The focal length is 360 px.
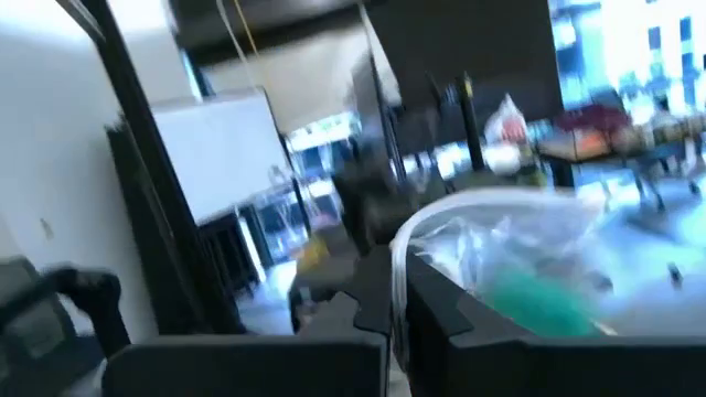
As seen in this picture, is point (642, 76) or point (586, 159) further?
point (642, 76)

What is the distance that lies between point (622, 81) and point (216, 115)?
3.840m

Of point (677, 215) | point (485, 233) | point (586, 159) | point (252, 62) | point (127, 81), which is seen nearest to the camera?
point (485, 233)

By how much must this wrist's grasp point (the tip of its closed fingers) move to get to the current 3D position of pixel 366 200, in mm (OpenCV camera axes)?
(-4, -18, 220)

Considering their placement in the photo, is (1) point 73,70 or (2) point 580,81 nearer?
(1) point 73,70

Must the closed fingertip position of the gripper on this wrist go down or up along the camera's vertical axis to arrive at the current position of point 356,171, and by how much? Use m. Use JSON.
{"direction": "up", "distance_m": 0.045}

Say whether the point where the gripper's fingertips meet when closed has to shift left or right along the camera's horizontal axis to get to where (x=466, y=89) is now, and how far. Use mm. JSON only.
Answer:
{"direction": "right", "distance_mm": 401}

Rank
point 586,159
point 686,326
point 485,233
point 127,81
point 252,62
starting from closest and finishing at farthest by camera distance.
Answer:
point 485,233 → point 127,81 → point 686,326 → point 586,159 → point 252,62

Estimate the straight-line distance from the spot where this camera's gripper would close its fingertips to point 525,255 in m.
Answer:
0.056

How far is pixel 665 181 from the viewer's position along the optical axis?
119.70 inches

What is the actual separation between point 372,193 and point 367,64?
87.5 centimetres

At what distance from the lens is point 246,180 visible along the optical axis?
10.328 feet

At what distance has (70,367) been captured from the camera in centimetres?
163.0

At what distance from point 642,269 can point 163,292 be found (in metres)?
3.404

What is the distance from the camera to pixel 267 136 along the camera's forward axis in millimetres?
3316

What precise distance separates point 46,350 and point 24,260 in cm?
55.2

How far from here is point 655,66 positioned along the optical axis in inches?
134.55

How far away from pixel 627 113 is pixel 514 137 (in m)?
1.100

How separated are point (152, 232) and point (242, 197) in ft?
2.412

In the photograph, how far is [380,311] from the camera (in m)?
0.066

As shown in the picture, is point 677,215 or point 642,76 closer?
point 677,215

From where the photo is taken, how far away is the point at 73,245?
8.123 feet

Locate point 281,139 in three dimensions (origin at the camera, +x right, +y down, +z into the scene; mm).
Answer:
(-754, -582, 3456)

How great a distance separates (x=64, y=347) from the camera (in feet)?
6.226

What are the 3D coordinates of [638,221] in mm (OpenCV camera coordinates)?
(2152, 166, 2735)

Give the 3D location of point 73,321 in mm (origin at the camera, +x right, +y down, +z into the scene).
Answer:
(-1818, 773, 2240)

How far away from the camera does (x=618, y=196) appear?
3276 millimetres
